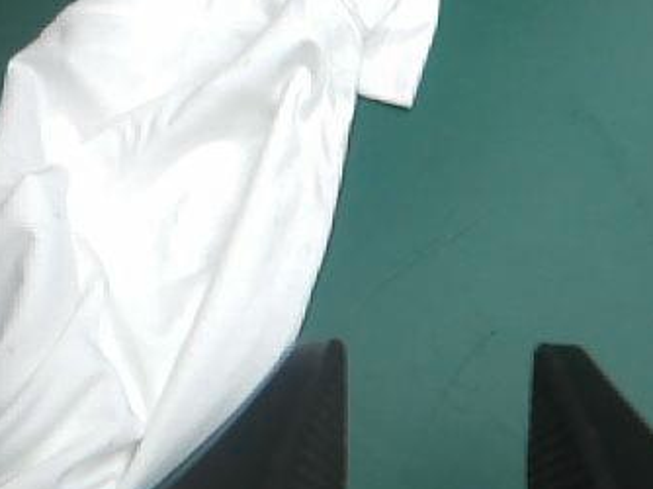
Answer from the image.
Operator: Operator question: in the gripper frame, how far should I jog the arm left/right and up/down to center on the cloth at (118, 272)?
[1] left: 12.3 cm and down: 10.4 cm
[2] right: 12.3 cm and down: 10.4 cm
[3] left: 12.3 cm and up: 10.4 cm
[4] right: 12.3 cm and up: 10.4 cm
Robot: 1
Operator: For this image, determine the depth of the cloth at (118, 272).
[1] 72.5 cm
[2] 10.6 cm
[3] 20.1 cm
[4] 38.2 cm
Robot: 4
